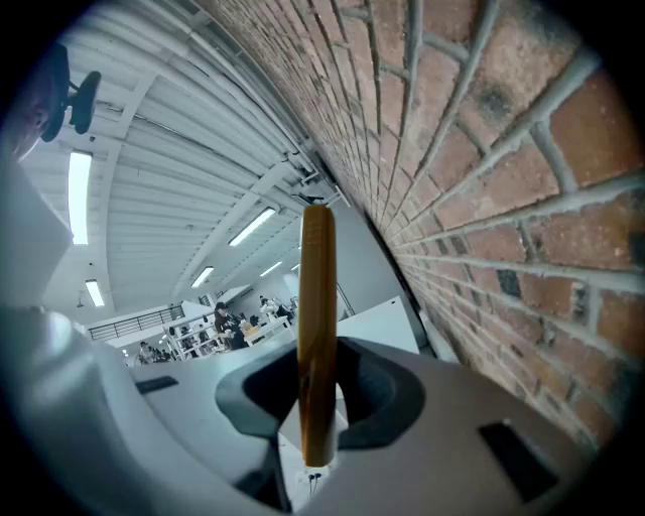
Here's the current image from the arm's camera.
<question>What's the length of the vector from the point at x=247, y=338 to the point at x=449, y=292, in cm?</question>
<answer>271.9 cm</answer>
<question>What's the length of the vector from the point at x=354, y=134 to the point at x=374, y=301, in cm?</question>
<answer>125.4 cm</answer>
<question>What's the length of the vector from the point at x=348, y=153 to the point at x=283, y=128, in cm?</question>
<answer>114.5 cm</answer>
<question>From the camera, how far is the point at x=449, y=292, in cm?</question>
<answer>38.5 cm</answer>
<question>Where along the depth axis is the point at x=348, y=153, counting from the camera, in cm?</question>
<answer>61.1 cm</answer>
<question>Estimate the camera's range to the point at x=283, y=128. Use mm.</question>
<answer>1216 mm</answer>
